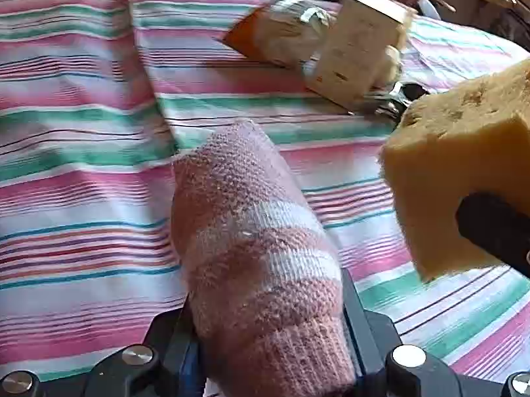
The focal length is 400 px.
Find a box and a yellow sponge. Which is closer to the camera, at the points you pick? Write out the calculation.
Box: at (372, 23), depth: about 30.1 cm
Yellow sponge: at (500, 135), depth: about 12.4 cm
Comparison: 12.4 < 30.1
Closer to the camera: yellow sponge
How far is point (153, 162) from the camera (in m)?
0.246
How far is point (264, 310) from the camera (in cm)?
8.0
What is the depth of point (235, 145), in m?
0.110
